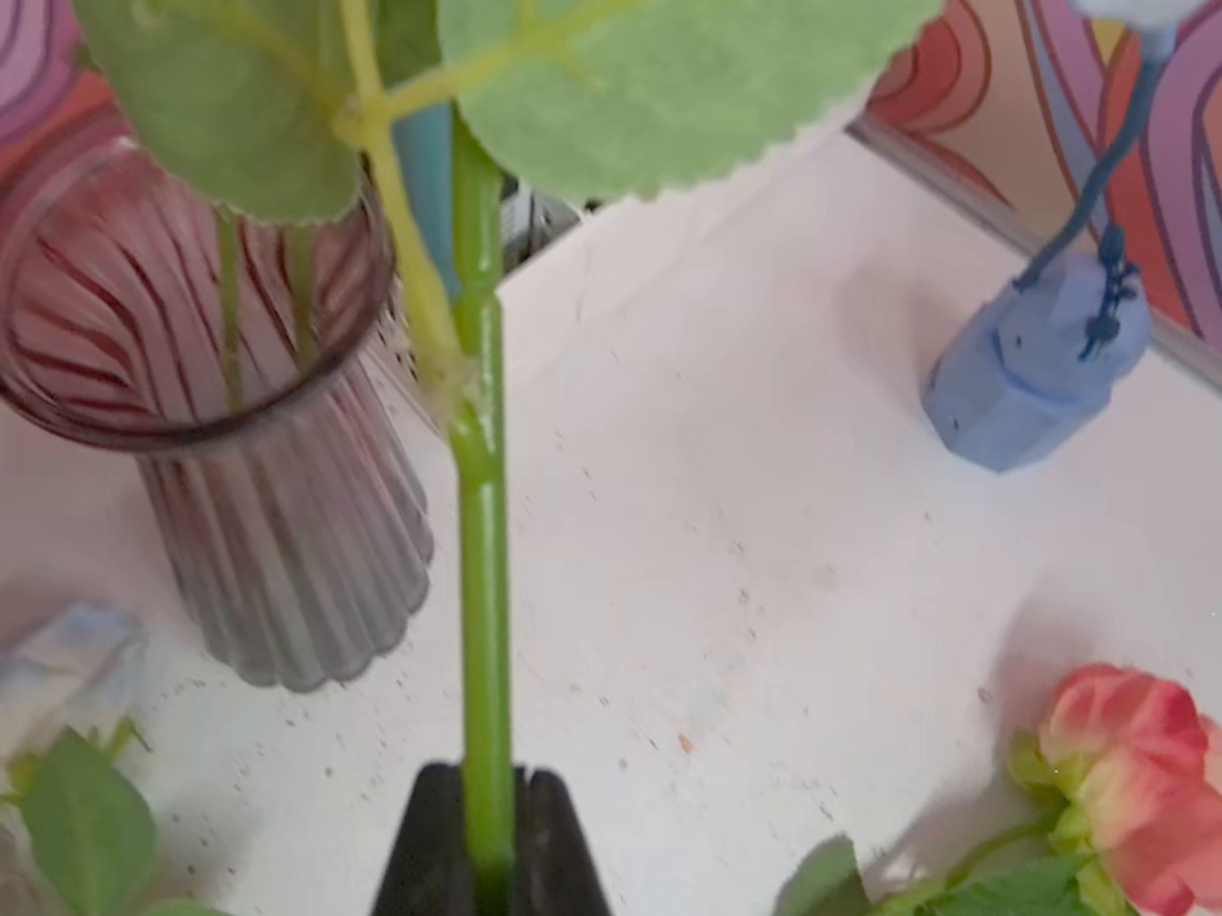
How long do you think the blue stand at pixel [1020, 381] is? Roughly is fine. Don't use digits.
One hundred five millimetres.

Of the two, the pink rose and the blue stand at pixel [1020, 381], which one is farther back?
The blue stand.

